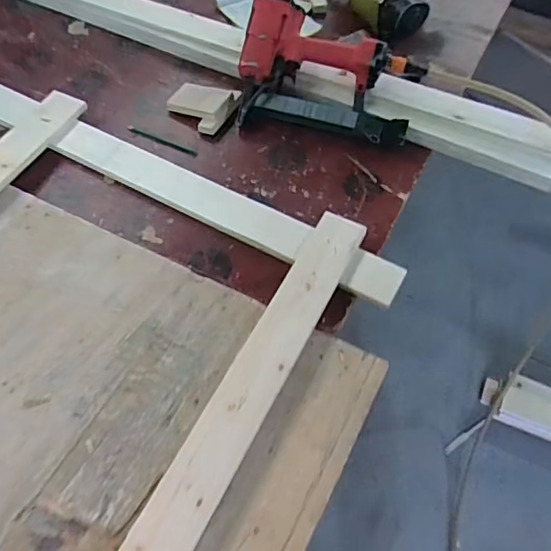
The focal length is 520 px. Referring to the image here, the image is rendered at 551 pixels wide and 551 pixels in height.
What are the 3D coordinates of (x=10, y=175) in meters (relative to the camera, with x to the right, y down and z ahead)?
(-0.443, -0.167, 0.864)

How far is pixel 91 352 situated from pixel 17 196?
0.326 m

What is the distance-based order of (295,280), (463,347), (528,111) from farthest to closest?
(463,347) > (528,111) > (295,280)

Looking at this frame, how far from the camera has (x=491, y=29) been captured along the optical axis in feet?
3.775

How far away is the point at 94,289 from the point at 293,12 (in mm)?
605

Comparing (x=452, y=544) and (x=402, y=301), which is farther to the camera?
(x=402, y=301)

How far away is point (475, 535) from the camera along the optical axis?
1.164 m

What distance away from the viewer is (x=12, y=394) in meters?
0.671

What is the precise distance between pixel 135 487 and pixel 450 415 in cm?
95.7

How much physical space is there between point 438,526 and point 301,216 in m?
0.807

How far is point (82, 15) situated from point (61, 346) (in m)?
0.789

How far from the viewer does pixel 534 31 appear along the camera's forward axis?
2.115 m

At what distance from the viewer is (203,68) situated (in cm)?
105.0

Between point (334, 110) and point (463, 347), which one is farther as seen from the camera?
point (463, 347)

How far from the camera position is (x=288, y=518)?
1.953ft

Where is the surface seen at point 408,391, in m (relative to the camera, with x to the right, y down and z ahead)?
(0.352, 0.308, 1.362)

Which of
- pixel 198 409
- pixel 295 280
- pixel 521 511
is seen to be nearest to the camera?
pixel 198 409

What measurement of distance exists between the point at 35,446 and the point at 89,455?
7.1 centimetres

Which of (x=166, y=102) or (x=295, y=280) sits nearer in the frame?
(x=295, y=280)

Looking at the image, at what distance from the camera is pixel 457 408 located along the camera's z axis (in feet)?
4.380

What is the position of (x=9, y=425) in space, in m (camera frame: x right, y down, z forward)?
(-0.340, 0.192, 0.648)

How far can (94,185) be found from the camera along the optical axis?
0.884 meters

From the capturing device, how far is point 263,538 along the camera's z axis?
1.911ft
